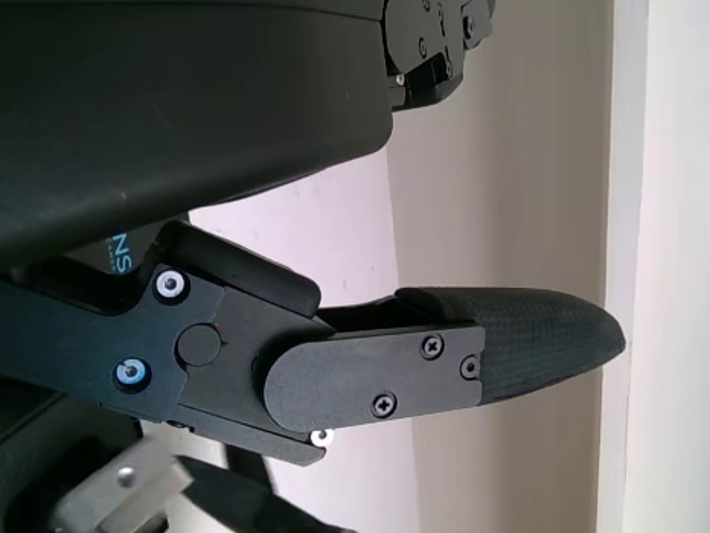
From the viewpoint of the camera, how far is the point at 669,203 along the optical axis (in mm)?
474

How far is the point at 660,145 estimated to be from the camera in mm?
461

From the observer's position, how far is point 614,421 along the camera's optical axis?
1.650ft

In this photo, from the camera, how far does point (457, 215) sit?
506 mm

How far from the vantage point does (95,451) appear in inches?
7.32

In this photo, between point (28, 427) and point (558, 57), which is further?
point (558, 57)

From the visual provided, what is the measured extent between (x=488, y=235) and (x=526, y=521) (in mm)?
302

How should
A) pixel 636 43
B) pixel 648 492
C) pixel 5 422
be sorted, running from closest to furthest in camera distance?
1. pixel 5 422
2. pixel 636 43
3. pixel 648 492

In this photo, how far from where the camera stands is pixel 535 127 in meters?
0.465

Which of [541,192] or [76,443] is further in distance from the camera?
[541,192]

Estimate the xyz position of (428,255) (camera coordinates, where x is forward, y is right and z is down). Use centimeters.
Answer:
(52.4, 6.4, -1.0)

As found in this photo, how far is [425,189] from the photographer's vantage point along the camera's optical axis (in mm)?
506

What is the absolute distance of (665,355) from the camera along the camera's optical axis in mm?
517

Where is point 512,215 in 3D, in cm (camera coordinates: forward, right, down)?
(49.3, 12.9, -4.2)

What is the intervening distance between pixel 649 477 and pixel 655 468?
12mm

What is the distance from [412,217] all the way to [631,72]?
197 millimetres

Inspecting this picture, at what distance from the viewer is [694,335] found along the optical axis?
1.655 ft

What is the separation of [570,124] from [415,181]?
0.422 ft

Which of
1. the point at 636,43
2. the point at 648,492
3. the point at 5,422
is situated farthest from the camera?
the point at 648,492

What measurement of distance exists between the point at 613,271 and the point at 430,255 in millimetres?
147

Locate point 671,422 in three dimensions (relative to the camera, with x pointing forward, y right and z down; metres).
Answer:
(0.536, 0.281, 0.139)

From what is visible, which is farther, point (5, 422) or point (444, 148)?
point (444, 148)
